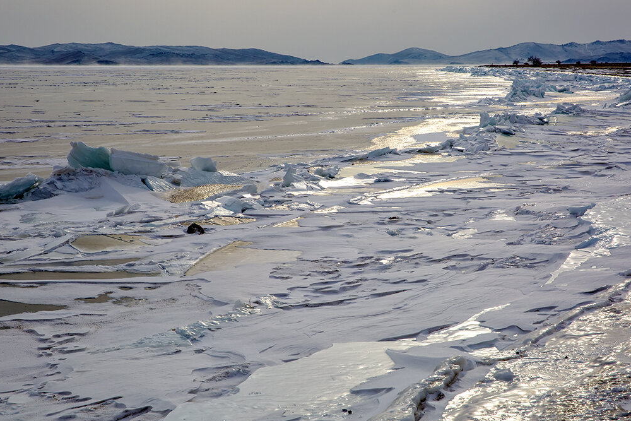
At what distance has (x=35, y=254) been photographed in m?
4.97

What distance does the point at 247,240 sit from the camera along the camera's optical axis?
17.5 feet

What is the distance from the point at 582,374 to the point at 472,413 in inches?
25.3

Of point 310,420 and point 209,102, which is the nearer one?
point 310,420

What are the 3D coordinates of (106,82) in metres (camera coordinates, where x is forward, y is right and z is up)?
(44.72, -17.69, 10.89)

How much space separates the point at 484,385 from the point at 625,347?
84cm

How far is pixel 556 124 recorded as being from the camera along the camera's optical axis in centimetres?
1400

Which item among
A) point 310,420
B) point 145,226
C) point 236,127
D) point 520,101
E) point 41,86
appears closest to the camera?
point 310,420

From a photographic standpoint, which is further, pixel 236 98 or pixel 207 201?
pixel 236 98

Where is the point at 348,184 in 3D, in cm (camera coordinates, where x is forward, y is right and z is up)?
(771, 49, 38)

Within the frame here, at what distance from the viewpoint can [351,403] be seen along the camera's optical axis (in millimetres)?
2426

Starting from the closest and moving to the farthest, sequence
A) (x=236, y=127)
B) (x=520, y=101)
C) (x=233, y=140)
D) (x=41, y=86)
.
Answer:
(x=233, y=140), (x=236, y=127), (x=520, y=101), (x=41, y=86)

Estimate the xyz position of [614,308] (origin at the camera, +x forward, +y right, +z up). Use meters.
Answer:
(3.19, 1.84, -0.60)

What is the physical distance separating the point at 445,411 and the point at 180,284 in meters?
2.60

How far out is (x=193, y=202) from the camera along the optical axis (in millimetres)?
6909

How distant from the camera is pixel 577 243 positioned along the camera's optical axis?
14.7 feet

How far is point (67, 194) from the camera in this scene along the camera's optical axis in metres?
7.10

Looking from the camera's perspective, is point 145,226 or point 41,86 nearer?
point 145,226

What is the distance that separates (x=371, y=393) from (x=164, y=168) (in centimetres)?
631

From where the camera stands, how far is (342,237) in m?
5.33

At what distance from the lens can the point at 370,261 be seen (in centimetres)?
460

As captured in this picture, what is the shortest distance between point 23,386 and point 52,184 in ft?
16.5

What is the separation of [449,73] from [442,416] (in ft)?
264
